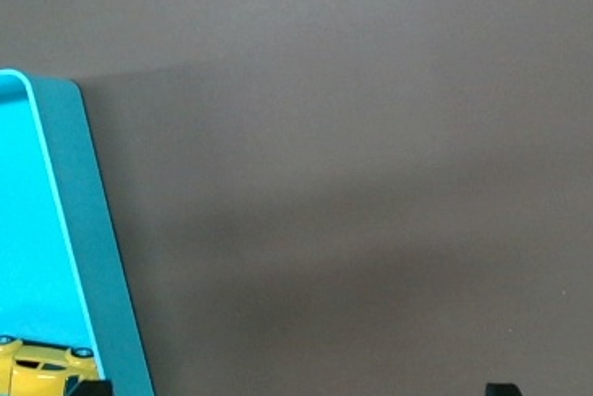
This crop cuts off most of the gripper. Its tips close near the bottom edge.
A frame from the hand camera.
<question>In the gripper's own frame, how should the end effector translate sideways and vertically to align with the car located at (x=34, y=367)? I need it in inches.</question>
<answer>left 9.6 inches and down 5.6 inches</answer>
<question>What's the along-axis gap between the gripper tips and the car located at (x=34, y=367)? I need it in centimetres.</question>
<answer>around 33.9 centimetres</answer>
